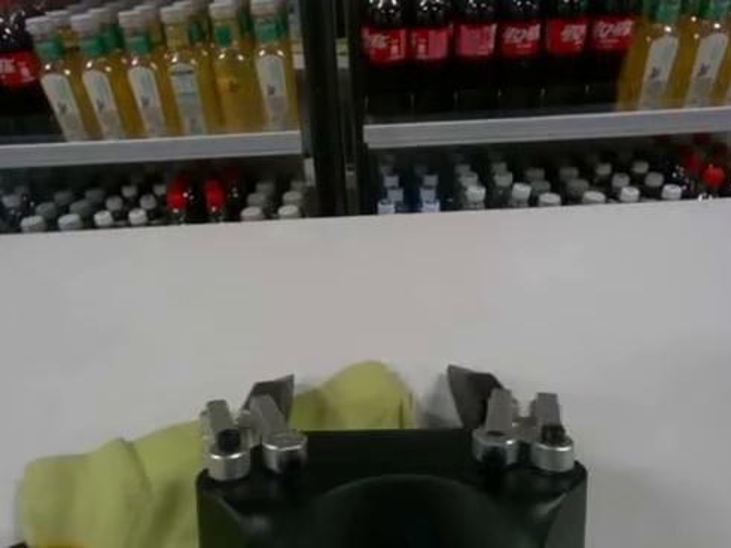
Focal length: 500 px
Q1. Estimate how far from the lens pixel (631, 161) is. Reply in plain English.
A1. That's 1.023 m.

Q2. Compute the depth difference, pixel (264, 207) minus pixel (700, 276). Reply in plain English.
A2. by 0.690 m

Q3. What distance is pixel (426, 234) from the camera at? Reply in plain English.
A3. Maybe 0.347 m.

